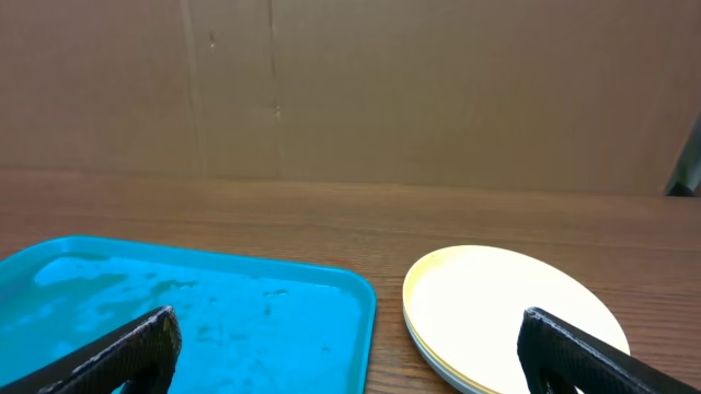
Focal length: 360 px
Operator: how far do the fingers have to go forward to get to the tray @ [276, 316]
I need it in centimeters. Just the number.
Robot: 19
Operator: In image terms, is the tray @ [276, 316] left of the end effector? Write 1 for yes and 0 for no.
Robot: 1
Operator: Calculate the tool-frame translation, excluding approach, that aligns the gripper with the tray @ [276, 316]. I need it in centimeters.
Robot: 7 left, 18 down
